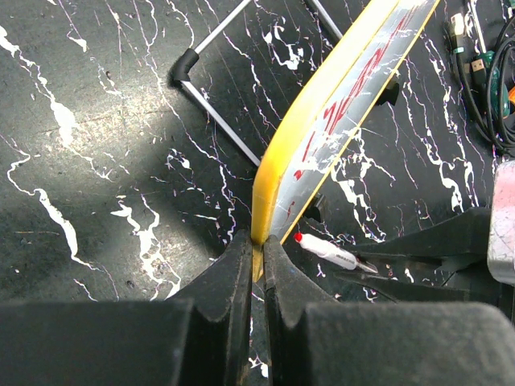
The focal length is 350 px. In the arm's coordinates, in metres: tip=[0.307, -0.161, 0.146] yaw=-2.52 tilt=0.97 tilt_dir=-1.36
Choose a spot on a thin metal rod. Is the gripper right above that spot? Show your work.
Thin metal rod: at (191, 88)
Where the gripper would land: (172, 217)
Offset right in the image ~ 0.013 m
Offset up in the image ~ 0.096 m
Image right, in the arm's axes = (cos(yaw), sin(yaw)) = (cos(-2.52), sin(-2.52)) = (-0.813, -0.582)
Image up, in the arm's axes = (-sin(yaw), cos(yaw)) = (0.582, -0.813)
Move = offset right * image right + offset up * image up = 0.013 * (-0.813, -0.582) + 0.096 * (0.582, -0.813) = (0.045, -0.086) m
Goal = tip + move = (0.307, -0.161) + (0.045, -0.086) = (0.352, -0.247) m
Distance to move = sqrt(0.045**2 + (-0.086)**2) = 0.097 m
Lined up (within 0.02 m)? 0.097 >= 0.02, so no
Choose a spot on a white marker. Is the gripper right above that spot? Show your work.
White marker: at (324, 249)
Where the gripper would land: (172, 217)
Offset right in the image ~ 0.058 m
Offset up in the image ~ -0.014 m
Image right, in the arm's axes = (cos(yaw), sin(yaw)) = (cos(-2.52), sin(-2.52)) = (-0.813, -0.582)
Image up, in the arm's axes = (-sin(yaw), cos(yaw)) = (0.582, -0.813)
Move = offset right * image right + offset up * image up = 0.058 * (-0.813, -0.582) + (-0.014) * (0.582, -0.813) = (-0.055, -0.022) m
Goal = tip + move = (0.307, -0.161) + (-0.055, -0.022) = (0.252, -0.183) m
Distance to move = sqrt((-0.055)**2 + (-0.022)**2) = 0.059 m
Lined up (within 0.02 m)? 0.059 >= 0.02, so no
